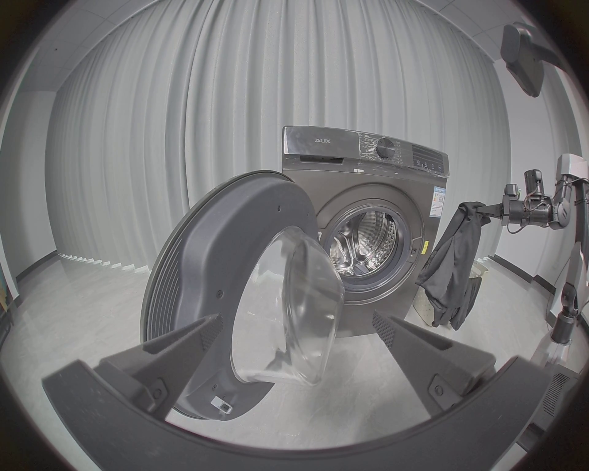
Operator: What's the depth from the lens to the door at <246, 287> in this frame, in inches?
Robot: 6.6
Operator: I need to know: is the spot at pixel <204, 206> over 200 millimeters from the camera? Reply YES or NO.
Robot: NO.
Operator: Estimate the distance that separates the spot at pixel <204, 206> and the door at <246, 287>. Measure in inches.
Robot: 3.8
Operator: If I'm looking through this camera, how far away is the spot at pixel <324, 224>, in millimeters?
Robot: 490
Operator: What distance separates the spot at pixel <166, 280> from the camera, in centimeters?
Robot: 10.8
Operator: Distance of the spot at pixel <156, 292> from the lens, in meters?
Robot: 0.100
